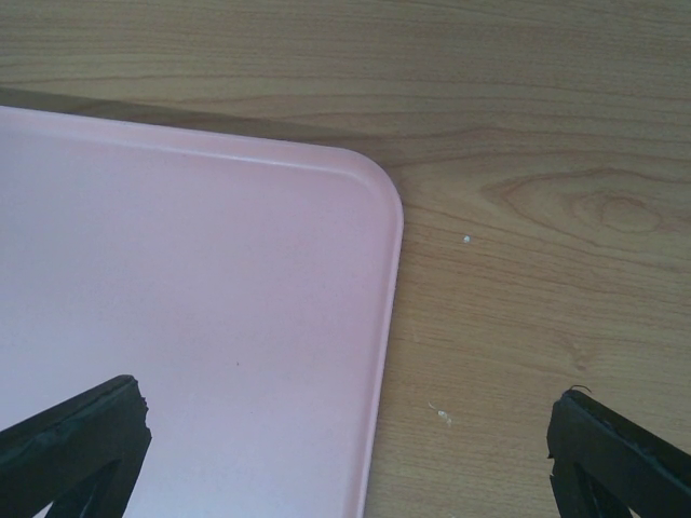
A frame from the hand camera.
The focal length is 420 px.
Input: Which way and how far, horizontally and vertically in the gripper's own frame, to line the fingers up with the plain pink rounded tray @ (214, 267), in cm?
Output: 6.8 left; 2.3 down
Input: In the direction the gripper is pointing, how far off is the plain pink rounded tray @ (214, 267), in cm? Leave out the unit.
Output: 11.4
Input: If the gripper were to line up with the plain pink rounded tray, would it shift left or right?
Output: left
